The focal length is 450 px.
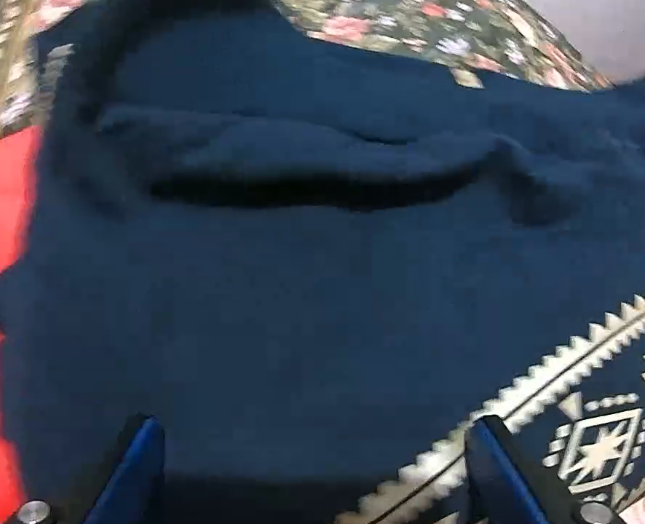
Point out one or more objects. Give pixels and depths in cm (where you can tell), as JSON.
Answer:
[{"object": "cream patterned band", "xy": [606, 439]}, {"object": "navy blue garment", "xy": [351, 271], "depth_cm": 13.0}]

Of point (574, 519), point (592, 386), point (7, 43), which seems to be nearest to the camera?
point (574, 519)

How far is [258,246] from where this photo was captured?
0.434 feet

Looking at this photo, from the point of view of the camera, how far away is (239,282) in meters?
0.125

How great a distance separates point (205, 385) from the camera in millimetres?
109

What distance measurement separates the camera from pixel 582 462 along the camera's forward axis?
0.341 ft

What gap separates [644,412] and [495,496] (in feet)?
0.241

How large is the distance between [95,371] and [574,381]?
137 mm

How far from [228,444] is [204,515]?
0.063 ft

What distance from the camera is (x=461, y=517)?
0.093 metres

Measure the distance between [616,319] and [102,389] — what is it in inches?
6.27

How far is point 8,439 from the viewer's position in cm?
9.9

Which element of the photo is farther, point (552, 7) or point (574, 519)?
point (552, 7)

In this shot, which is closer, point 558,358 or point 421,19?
point 558,358

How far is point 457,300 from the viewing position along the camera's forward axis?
12.8 cm

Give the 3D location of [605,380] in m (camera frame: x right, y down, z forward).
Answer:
(0.087, 0.035, 0.114)

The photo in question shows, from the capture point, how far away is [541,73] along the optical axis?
37.0 cm

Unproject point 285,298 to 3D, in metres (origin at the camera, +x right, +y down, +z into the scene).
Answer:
(-0.010, 0.010, 0.124)
